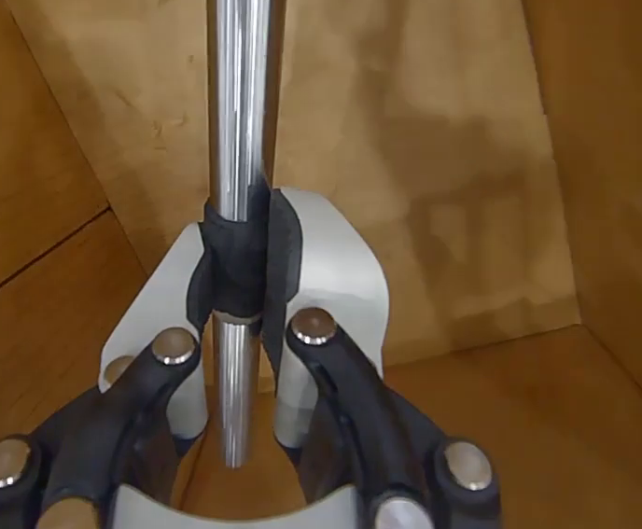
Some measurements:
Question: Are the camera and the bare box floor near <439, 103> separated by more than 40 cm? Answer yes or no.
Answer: no

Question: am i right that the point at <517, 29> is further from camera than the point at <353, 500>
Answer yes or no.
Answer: yes

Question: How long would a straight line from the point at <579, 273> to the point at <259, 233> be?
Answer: ~18.4 cm

